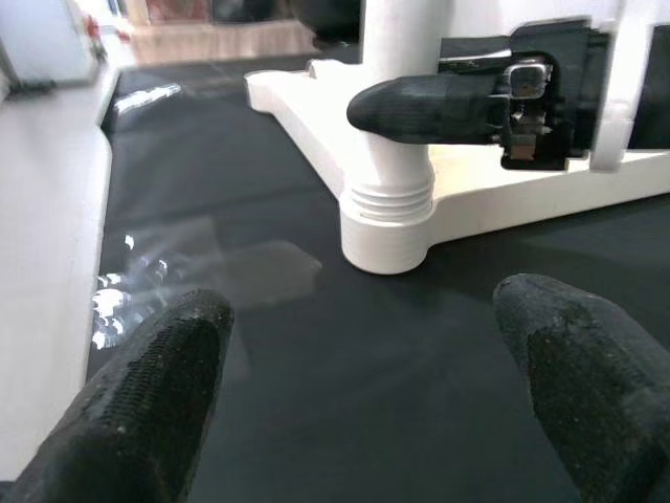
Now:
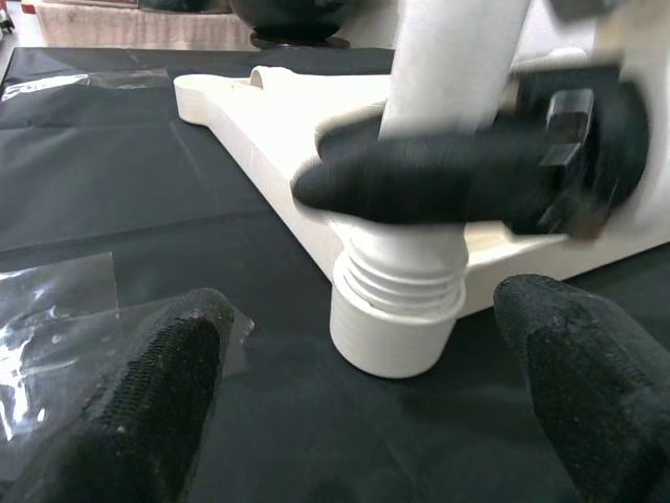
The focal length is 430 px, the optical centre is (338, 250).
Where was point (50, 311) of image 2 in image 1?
[175, 256]
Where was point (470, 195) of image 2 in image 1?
moved
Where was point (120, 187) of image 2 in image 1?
[213, 168]
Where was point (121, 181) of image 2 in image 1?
[213, 165]
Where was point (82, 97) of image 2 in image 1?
[174, 103]
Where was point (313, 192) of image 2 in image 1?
moved
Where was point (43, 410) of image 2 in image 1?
hidden
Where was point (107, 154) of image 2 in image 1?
[199, 145]
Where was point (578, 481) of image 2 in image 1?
on the gripper
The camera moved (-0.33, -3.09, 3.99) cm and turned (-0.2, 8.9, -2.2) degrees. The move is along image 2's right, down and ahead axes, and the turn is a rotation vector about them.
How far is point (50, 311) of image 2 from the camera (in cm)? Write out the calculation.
Same point in image 1: (175, 256)
Lens distortion: small
With the camera's turn undone = (175, 256) rotated by (0.2, -8.9, 2.2) degrees = (93, 247)
Disparity in y = 247 - 311 = -64 px
Pixels from centre = 247 - 250 = -3 px
Depth = (focal length * move down - pixels from centre * move ahead) / disparity = (430 * (-3.09) - (-3) * 3.99) / (-64) = (-1328.7 - (-11.97)) / (-64) = -1316.73 / (-64) = 20.6 cm
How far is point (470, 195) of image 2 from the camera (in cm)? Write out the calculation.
Same point in image 1: it moved, so can't triangulate
Estimated depth ~ 10.4 cm
